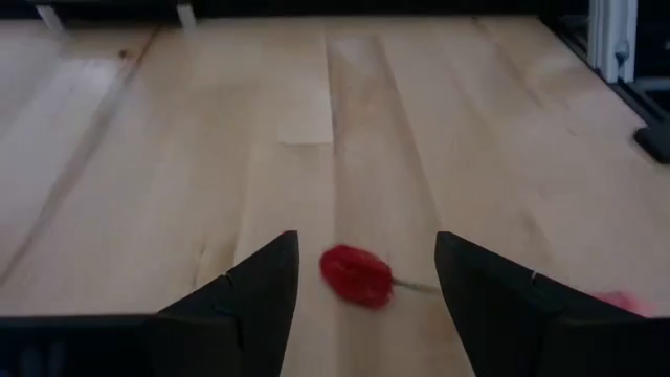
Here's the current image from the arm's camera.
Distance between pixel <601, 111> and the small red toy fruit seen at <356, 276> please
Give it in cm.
20.4

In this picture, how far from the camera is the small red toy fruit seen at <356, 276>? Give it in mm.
138

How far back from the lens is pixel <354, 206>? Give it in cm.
16.4

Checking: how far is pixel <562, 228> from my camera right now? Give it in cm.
15.8

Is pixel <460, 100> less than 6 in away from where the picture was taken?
no

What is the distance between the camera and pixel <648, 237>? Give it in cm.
15.6

